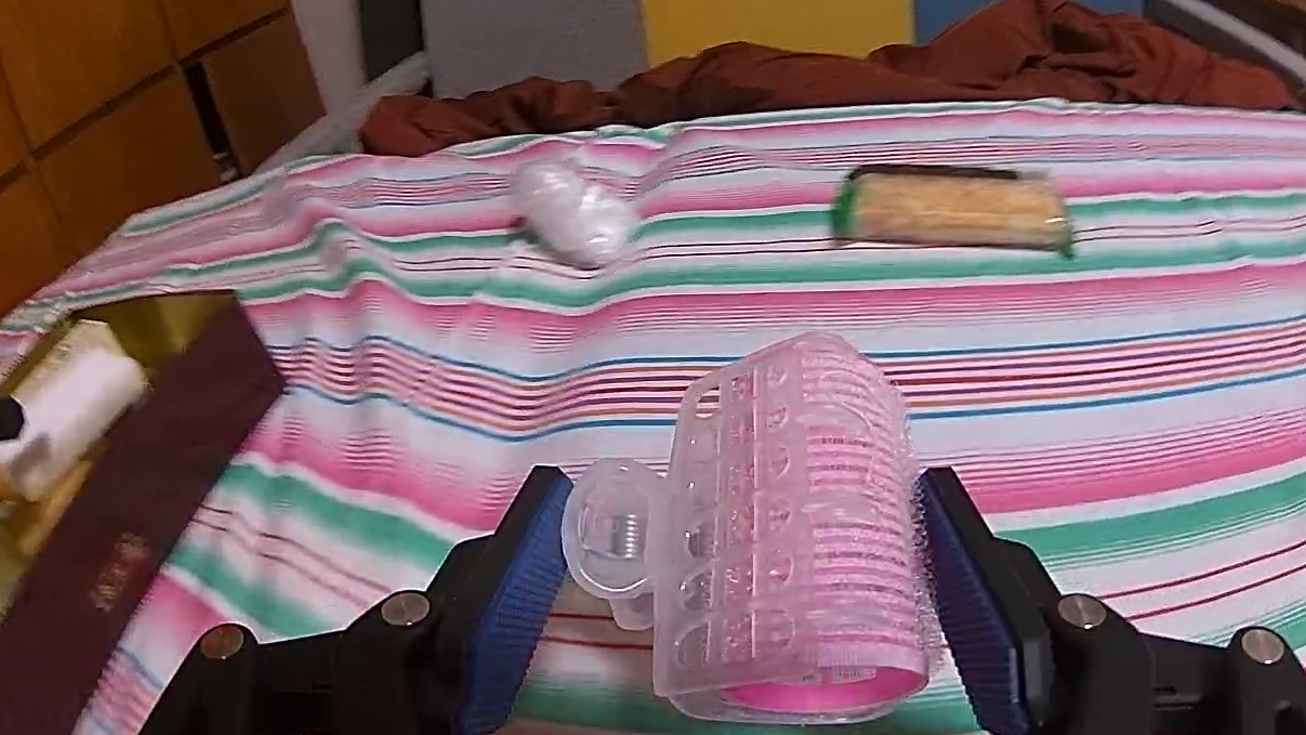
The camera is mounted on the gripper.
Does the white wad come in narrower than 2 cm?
no
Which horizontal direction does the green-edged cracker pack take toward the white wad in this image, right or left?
left
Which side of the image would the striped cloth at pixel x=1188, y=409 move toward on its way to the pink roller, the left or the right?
left
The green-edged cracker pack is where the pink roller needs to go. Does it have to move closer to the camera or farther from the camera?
farther
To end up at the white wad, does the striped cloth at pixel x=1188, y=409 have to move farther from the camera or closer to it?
farther
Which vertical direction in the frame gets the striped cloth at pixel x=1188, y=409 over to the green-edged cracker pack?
up
